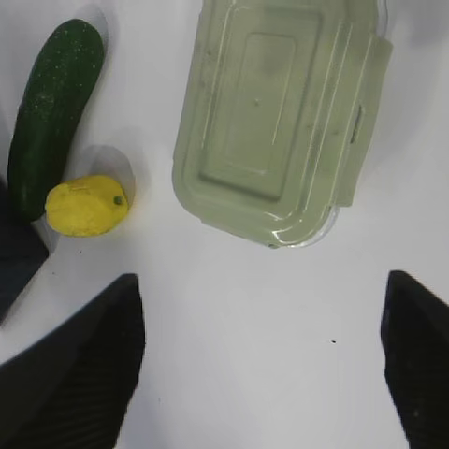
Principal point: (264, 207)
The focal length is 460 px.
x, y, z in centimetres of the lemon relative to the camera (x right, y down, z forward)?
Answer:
-12.6, -0.1, 32.7
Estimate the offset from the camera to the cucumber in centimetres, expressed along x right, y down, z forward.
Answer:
-14.5, -10.3, 34.3
